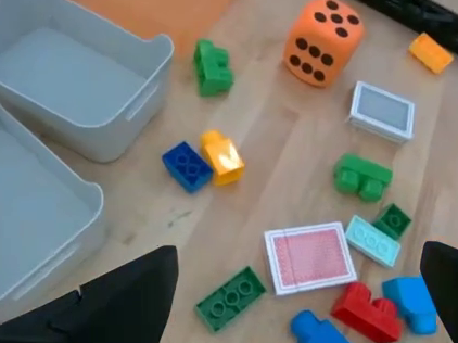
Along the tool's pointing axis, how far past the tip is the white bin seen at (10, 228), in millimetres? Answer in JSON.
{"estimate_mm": 194}

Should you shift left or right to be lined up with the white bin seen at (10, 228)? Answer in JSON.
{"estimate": "left"}

